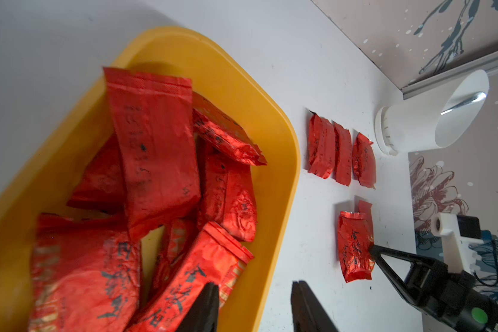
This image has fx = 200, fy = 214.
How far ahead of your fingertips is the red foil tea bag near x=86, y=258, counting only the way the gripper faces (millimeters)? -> 28 mm from the fingertips.
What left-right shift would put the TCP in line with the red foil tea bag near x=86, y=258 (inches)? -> It comes to 4 in to the left.
